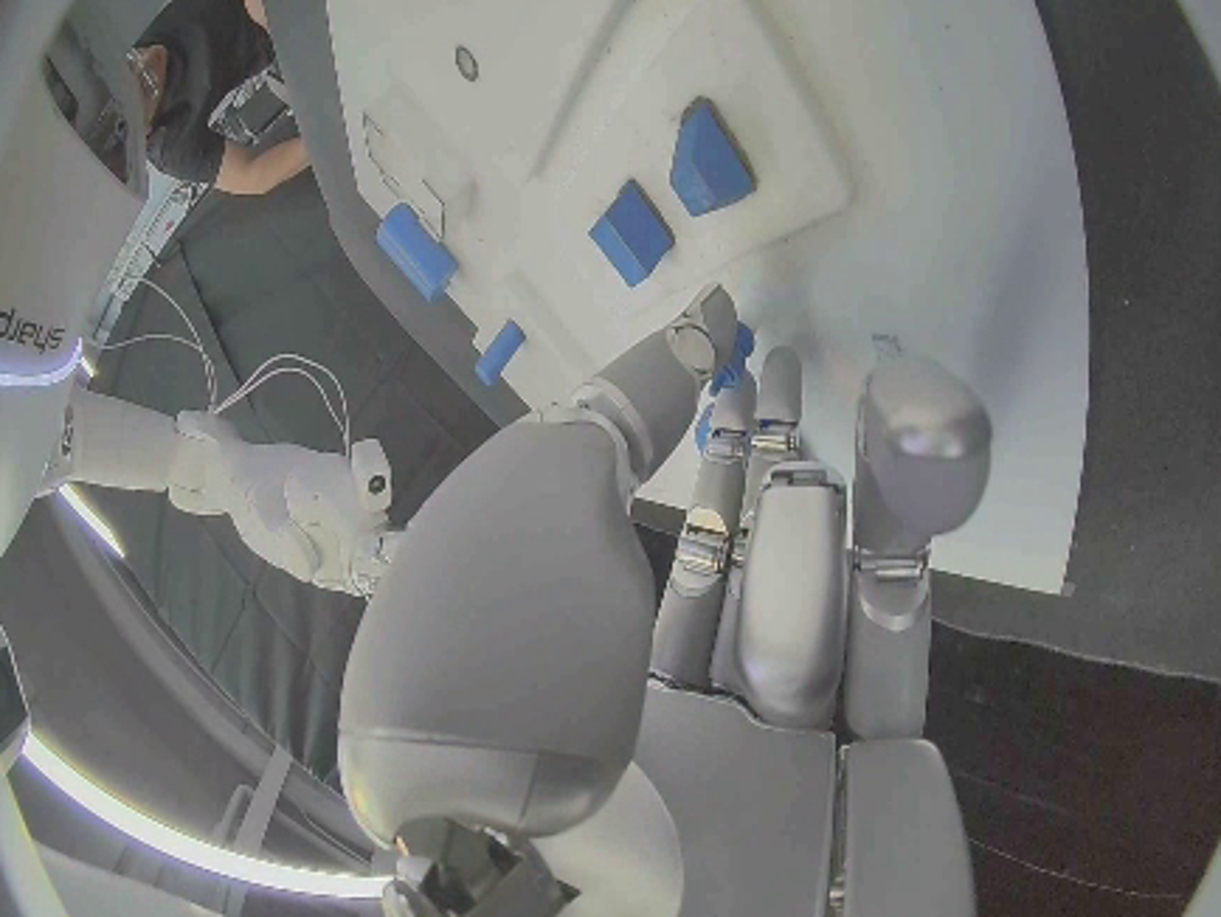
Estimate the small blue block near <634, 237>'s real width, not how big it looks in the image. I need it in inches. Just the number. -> 0.8
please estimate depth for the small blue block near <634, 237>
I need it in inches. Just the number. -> 4.4
